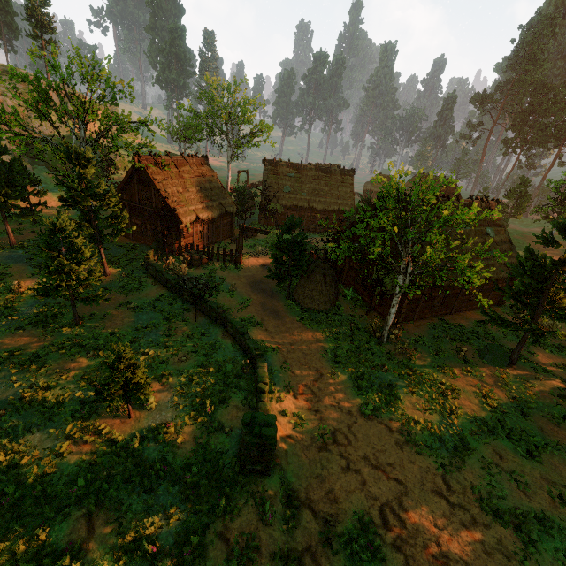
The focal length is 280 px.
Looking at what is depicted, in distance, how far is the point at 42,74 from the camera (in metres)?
19.0

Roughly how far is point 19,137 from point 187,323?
16.4 meters

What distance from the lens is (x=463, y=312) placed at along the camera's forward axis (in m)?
22.3

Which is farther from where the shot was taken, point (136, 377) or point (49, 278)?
point (49, 278)

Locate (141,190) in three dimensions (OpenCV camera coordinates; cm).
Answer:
(-1268, -826, 2528)

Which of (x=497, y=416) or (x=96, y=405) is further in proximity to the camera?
(x=497, y=416)

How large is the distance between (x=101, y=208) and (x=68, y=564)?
1802 centimetres

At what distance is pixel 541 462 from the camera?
11312mm

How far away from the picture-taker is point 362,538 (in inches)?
338

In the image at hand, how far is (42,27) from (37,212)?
48490 millimetres

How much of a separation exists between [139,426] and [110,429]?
3.30ft

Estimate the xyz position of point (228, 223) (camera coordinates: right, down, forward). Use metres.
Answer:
(-5.91, -6.49, 30.75)

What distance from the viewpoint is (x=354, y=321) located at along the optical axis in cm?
1966

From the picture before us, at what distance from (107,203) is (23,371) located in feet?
37.0

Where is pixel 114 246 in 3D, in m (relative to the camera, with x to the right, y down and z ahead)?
(-15.34, -3.34, 25.77)

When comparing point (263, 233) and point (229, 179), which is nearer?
point (263, 233)

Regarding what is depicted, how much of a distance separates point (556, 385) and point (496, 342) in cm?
406

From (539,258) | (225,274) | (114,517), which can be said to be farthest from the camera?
(225,274)

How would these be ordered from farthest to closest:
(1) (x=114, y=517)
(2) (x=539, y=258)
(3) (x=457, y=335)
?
(3) (x=457, y=335), (2) (x=539, y=258), (1) (x=114, y=517)

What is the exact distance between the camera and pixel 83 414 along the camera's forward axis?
11227mm

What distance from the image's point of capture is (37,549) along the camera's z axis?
7.65m

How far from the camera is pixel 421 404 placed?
13742mm

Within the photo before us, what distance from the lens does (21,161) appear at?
85.0 ft
